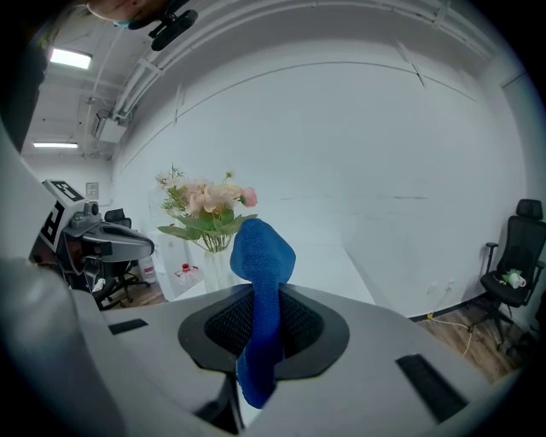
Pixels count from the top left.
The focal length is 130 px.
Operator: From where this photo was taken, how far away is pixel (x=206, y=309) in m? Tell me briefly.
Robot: Depth: 0.058 m.
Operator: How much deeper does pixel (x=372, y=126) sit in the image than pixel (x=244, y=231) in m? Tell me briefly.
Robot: Looks like 0.483 m.
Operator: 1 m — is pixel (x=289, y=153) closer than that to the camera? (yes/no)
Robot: Yes
